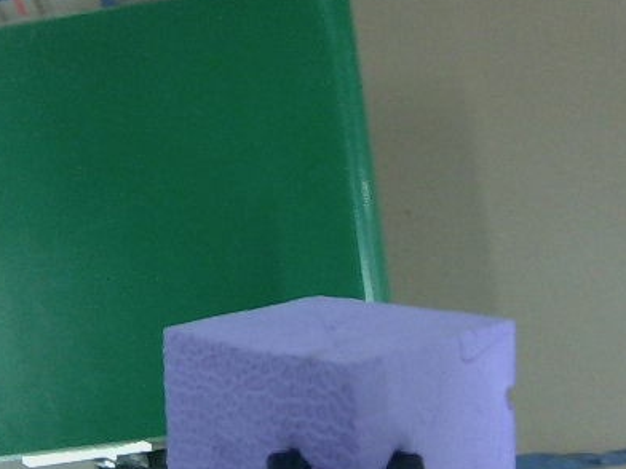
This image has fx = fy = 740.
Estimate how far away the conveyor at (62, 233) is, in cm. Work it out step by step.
Actual size ≈ 15.4 cm
Edges: (37, 23), (89, 448)
Size in the image = √((89 − 37)² + (448 − 23)²) = 428 px
Depth = focal length × actual size ÷ size in the image = 740 × 15.4 ÷ 428 = 26.6 cm
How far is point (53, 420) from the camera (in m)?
0.270
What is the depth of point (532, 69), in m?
0.320
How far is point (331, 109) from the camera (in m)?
0.263
